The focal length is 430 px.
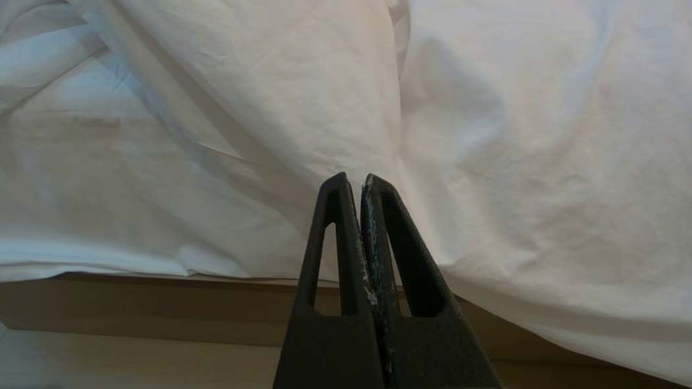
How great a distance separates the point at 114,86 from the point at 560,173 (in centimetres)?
42.9

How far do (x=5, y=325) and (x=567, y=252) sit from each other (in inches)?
39.70

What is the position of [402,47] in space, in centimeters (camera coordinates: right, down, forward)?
(4.9, -12.7, 37.4)

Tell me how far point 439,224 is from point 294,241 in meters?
0.190

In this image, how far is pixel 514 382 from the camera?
2.419 feet

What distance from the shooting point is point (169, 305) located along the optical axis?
27.18 inches

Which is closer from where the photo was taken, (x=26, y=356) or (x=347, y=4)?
(x=347, y=4)

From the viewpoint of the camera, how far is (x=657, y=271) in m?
0.380

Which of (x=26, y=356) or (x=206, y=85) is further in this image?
(x=26, y=356)

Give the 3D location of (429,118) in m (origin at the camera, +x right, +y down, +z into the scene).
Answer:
(0.071, -0.065, 0.369)

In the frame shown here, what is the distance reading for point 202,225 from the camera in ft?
1.604

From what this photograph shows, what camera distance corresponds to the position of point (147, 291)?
0.662 metres

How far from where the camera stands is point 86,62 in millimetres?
442

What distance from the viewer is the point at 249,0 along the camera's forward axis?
0.327 metres

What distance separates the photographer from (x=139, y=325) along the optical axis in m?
0.761

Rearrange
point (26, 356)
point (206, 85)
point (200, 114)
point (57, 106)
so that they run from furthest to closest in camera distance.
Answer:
point (26, 356) → point (57, 106) → point (200, 114) → point (206, 85)

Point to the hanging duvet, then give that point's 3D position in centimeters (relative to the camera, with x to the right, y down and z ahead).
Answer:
(533, 164), at (14.9, -2.4, 34.6)

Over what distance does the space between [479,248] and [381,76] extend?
160mm
